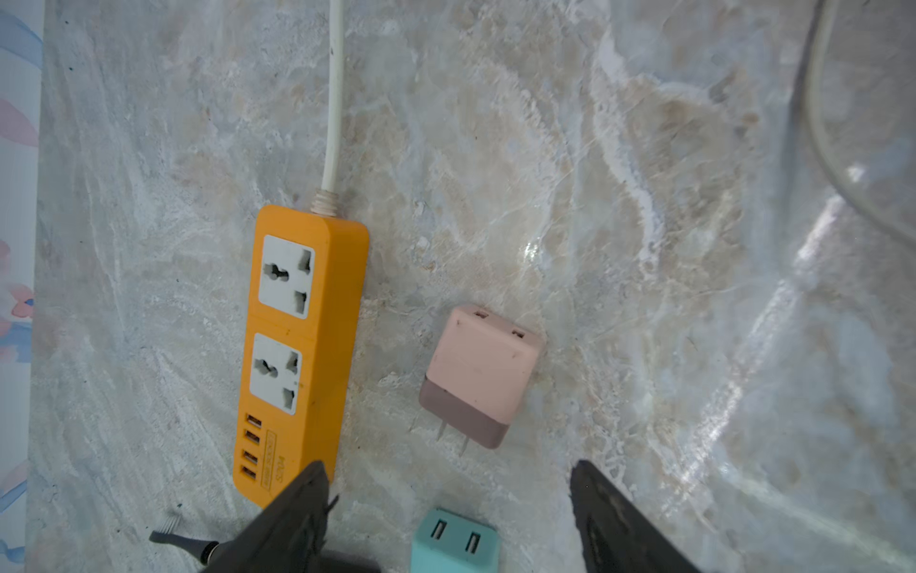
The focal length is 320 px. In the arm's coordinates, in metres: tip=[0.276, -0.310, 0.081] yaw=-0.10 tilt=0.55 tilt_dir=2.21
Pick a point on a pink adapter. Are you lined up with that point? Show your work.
Pink adapter: pixel (478, 377)
Going straight down, the gripper lands at: (488, 416)
Offset right in the image ≈ -0.004 m
Offset up in the image ≈ 0.015 m
Image right, in the arm's axes = (cos(yaw), sin(yaw)) = (cos(-0.10), sin(-0.10)) = (0.995, -0.100)
Image up, in the arm's axes = (-sin(yaw), cos(yaw)) = (0.100, 0.995)
Move = offset right × image right + offset up × image up = -0.004 × (0.995, -0.100) + 0.015 × (0.100, 0.995) = (-0.002, 0.015) m
Target = tip + move = (0.276, -0.310) + (-0.002, 0.015) = (0.274, -0.295) m
Length of the move = √((-0.002)² + 0.015²) = 0.015 m
Lined up (within 0.02 m)? 0.015 < 0.02, so yes
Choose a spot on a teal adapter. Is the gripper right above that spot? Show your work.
Teal adapter: pixel (453, 545)
Going straight down, the gripper lands at: (488, 416)
Offset right in the image ≈ -0.019 m
Offset up in the image ≈ -0.066 m
Image right, in the arm's axes = (cos(yaw), sin(yaw)) = (cos(-0.10), sin(-0.10)) = (0.995, -0.100)
Image up, in the arm's axes = (-sin(yaw), cos(yaw)) = (0.100, 0.995)
Move = offset right × image right + offset up × image up = -0.019 × (0.995, -0.100) + (-0.066) × (0.100, 0.995) = (-0.026, -0.064) m
Target = tip + move = (0.276, -0.310) + (-0.026, -0.064) = (0.250, -0.374) m
Length of the move = √((-0.026)² + (-0.064)²) = 0.069 m
Lined up (within 0.02 m)? 0.069 ≥ 0.02, so no
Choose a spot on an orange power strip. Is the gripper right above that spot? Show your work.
Orange power strip: pixel (302, 347)
Going straight down, the gripper lands at: (488, 416)
Offset right in the image ≈ -0.096 m
Offset up in the image ≈ 0.021 m
Image right, in the arm's axes = (cos(yaw), sin(yaw)) = (cos(-0.10), sin(-0.10)) = (0.995, -0.100)
Image up, in the arm's axes = (-sin(yaw), cos(yaw)) = (0.100, 0.995)
Move = offset right × image right + offset up × image up = -0.096 × (0.995, -0.100) + 0.021 × (0.100, 0.995) = (-0.093, 0.030) m
Target = tip + move = (0.276, -0.310) + (-0.093, 0.030) = (0.183, -0.280) m
Length of the move = √((-0.093)² + 0.030²) = 0.098 m
Lined up (within 0.02 m)? 0.098 ≥ 0.02, so no
